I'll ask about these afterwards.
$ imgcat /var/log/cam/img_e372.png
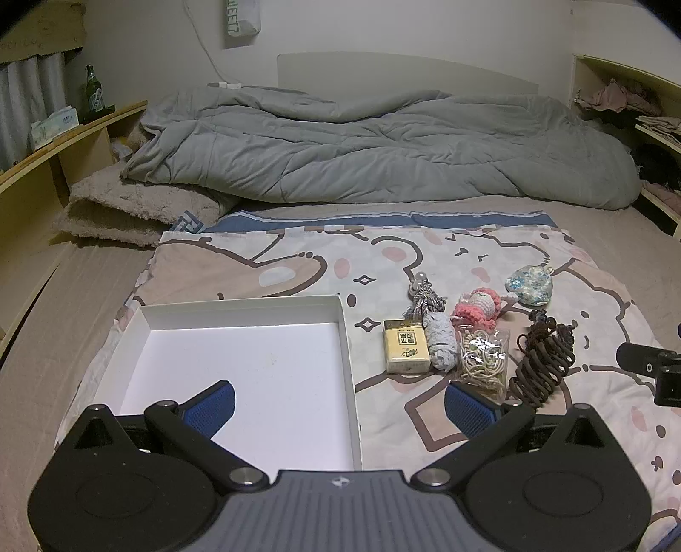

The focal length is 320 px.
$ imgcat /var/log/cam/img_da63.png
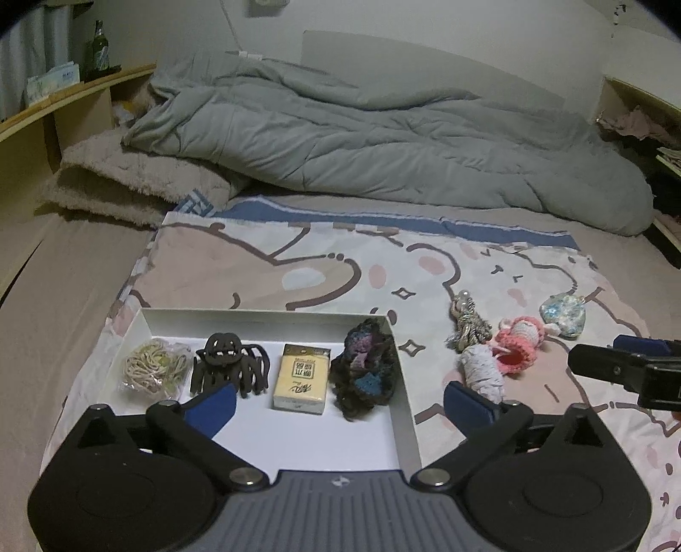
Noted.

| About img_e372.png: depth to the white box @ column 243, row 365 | 16 inches |
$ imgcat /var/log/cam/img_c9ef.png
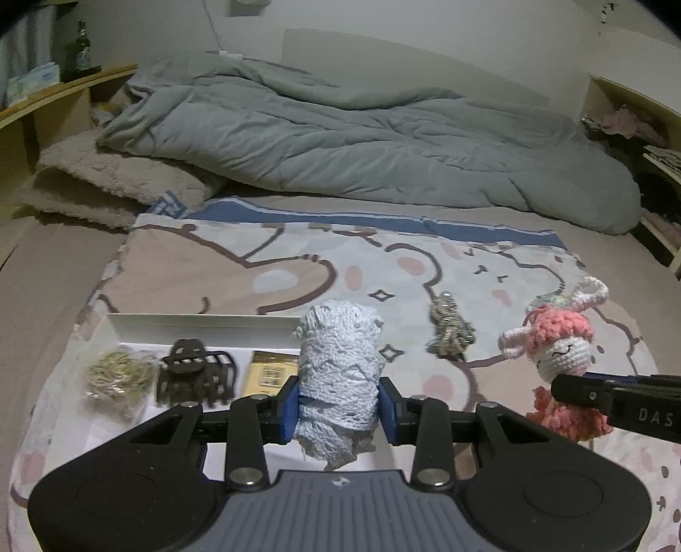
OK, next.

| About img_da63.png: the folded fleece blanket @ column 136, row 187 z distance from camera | 20 inches |
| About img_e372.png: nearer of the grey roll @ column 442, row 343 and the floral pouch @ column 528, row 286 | The grey roll |
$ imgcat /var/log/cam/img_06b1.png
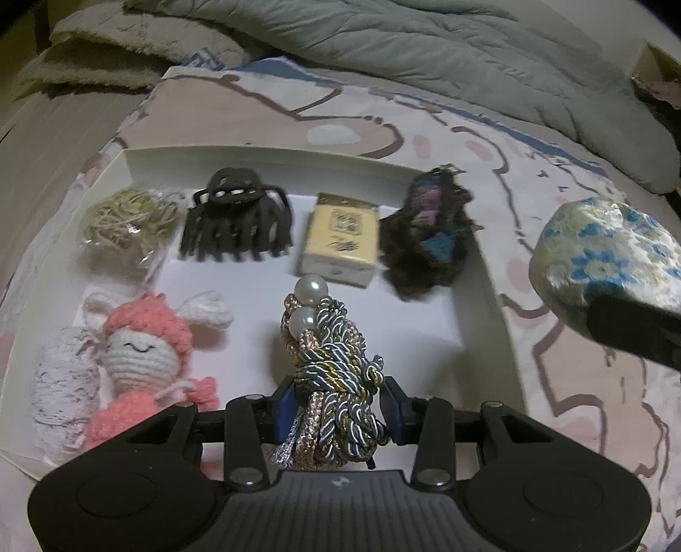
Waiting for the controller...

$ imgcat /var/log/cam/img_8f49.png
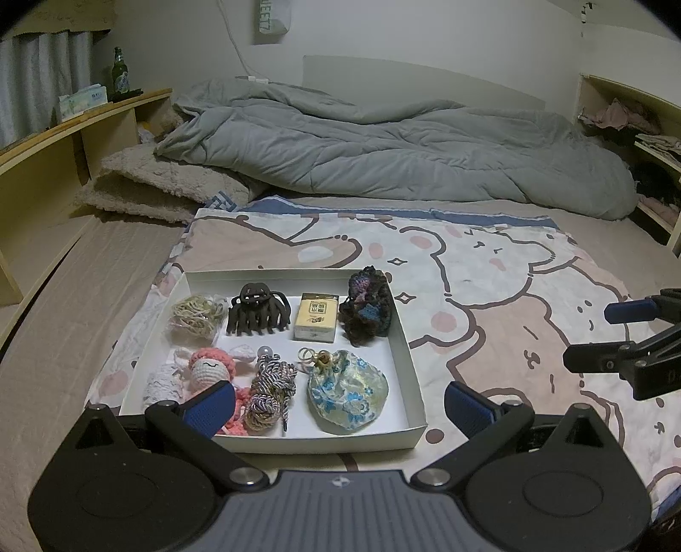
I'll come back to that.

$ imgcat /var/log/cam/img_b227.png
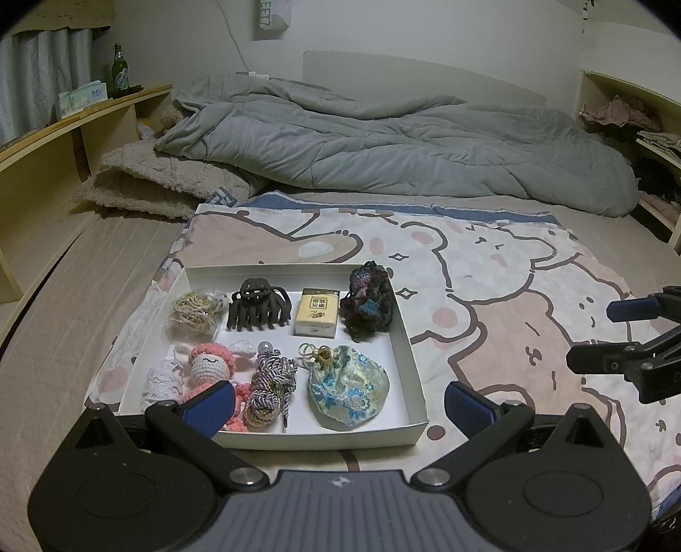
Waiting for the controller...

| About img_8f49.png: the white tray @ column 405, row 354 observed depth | 15 inches |
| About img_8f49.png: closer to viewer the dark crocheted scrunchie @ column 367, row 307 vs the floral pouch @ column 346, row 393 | The floral pouch |
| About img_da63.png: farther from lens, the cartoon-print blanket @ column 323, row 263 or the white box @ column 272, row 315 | The cartoon-print blanket |
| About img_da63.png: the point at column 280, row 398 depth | 12 inches |
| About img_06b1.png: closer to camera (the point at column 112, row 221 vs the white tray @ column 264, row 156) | The point at column 112, row 221 |
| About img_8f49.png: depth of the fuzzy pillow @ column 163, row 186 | 25 inches |
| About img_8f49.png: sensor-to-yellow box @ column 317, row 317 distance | 17 inches |
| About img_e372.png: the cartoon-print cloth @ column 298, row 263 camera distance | 22 inches |
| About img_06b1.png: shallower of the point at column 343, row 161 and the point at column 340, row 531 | The point at column 340, row 531 |
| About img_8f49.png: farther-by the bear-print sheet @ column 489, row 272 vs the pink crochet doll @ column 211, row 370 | 10 inches |
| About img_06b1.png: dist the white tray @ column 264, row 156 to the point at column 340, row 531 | 11 inches |
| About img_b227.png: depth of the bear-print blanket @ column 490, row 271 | 22 inches |
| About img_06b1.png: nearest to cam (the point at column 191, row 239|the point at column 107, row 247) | The point at column 107, row 247 |
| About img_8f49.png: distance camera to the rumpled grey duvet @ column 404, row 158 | 32 inches |
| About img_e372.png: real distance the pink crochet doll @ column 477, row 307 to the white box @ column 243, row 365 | 13 inches |
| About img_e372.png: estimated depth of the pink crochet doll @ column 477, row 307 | 16 inches |
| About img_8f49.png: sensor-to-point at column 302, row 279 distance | 19 inches |
